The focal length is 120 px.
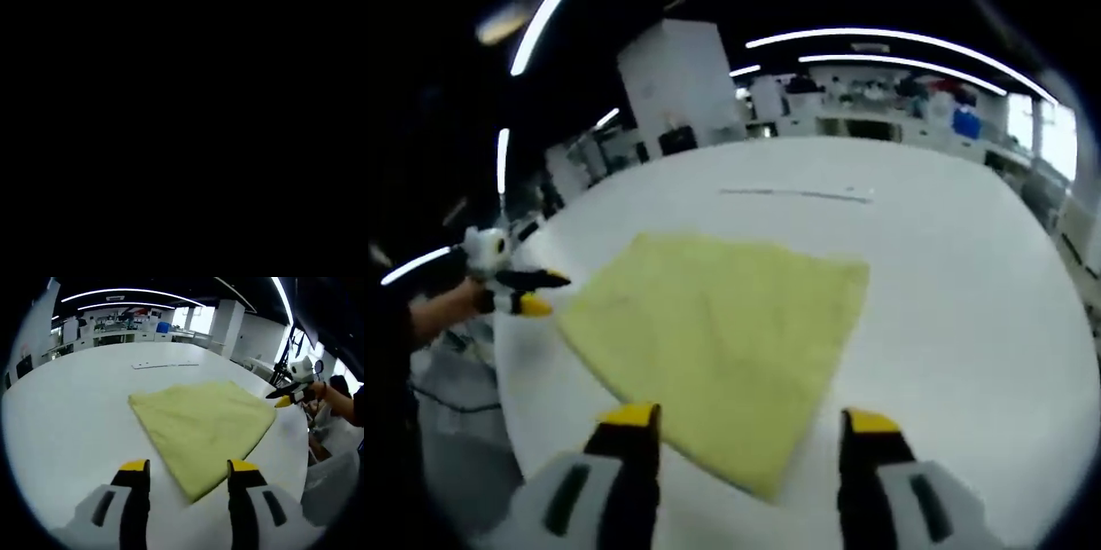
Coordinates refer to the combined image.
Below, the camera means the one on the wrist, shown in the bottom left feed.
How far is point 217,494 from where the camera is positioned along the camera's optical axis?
0.413ft

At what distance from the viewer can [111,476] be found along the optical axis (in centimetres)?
11.3

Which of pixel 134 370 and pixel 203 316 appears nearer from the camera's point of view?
pixel 134 370

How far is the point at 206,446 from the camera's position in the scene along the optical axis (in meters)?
0.18

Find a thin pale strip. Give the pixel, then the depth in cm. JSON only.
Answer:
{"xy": [165, 365], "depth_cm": 43.9}

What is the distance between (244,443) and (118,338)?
339.6 cm

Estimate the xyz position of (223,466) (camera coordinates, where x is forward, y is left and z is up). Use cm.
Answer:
(16.1, -5.5, -8.2)

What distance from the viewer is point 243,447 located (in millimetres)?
198

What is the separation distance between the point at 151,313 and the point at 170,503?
5.65 m

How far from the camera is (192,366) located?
0.49 meters

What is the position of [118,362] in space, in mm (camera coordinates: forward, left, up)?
(402, 282, 202)

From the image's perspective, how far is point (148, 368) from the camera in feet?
1.27

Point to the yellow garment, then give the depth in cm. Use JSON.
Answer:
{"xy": [199, 422], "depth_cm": 22.3}

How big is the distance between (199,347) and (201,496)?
1125 millimetres

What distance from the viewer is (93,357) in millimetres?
422

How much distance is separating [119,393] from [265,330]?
5.48 m

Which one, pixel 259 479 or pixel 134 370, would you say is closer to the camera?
pixel 259 479

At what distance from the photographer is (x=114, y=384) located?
0.891ft

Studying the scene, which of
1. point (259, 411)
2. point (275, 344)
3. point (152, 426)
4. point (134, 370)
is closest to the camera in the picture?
point (152, 426)
